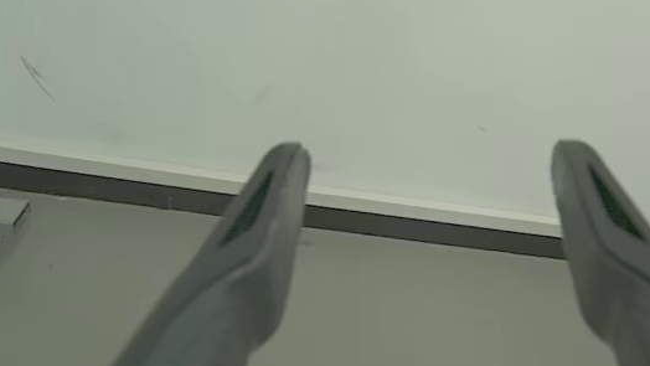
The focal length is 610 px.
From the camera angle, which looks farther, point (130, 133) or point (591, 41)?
point (130, 133)

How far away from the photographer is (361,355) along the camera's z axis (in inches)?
28.37

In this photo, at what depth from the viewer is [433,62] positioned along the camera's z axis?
0.706 m

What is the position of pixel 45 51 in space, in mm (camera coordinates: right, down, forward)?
(-323, -155, 739)

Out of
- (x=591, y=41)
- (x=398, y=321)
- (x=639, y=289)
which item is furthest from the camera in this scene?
(x=398, y=321)

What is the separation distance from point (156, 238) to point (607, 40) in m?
0.613

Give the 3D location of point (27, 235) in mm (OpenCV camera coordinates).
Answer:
(-356, 60, 796)

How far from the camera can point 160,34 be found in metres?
0.714

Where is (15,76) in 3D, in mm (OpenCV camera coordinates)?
(-365, -129, 762)

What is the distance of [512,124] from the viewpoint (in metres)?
0.748

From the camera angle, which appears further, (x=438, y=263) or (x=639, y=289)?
(x=438, y=263)

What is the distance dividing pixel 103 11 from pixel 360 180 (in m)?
0.371

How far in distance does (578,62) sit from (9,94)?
2.270 feet

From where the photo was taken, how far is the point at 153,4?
0.693m

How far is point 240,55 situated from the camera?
0.721 m

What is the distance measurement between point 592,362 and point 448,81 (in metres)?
0.394

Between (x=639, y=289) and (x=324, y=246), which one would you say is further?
(x=324, y=246)

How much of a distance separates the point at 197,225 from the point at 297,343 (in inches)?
8.74

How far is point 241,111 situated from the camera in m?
0.768

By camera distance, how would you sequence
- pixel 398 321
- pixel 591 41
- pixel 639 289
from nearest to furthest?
pixel 639 289 < pixel 591 41 < pixel 398 321

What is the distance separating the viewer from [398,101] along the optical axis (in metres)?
0.741

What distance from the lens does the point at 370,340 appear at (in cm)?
73.8

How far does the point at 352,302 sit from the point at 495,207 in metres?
0.235
